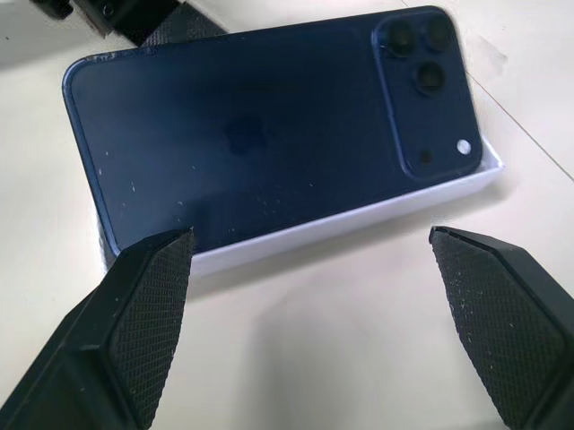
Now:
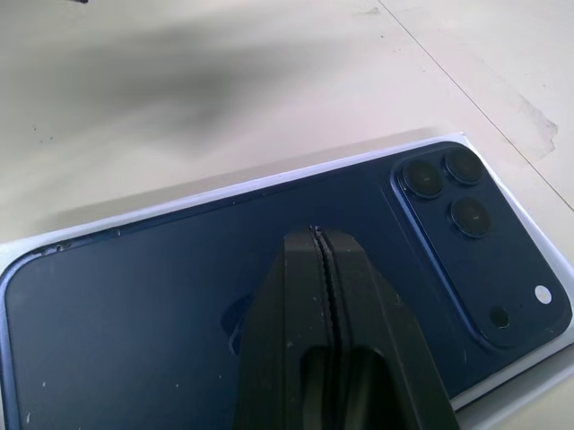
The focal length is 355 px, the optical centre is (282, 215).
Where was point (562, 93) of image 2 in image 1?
[519, 34]
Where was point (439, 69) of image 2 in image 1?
hidden
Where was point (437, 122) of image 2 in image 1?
hidden
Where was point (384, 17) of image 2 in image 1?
out of view
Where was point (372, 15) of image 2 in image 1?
out of view
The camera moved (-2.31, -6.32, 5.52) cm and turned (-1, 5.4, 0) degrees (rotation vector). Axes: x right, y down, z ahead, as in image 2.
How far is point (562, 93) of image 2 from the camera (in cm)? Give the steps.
Match in image 1: (519, 34)
Lens distortion: small
Without the rotation = (519, 34) rotated by (1, -5.4, 0) degrees = (475, 36)
Disparity in x = 475 - 562 = -87 px
Pixels from centre = 475 - 282 = 193 px
Depth = (focal length * move right - pixels from centre * move ahead) / disparity = (355 * (-2.31) - 193 * 5.52) / (-87) = (-820.05 - 1065.36) / (-87) = -1885.41 / (-87) = 21.7 cm
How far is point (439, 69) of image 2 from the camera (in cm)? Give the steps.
Match in image 1: hidden, so can't triangulate
Depth: about 20.8 cm
